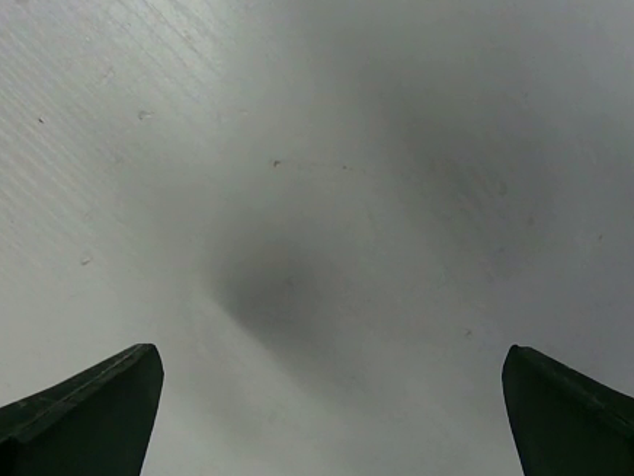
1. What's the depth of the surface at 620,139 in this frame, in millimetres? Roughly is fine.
139 mm
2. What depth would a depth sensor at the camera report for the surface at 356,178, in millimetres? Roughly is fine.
152 mm
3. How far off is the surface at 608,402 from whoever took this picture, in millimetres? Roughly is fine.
97 mm
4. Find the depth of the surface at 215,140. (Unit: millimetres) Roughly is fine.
151 mm
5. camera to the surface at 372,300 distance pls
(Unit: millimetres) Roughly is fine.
169 mm
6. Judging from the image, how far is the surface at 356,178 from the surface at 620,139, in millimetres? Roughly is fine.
65 mm
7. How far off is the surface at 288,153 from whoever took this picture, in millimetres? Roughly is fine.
151 mm
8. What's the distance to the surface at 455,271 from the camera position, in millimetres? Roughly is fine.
161 mm
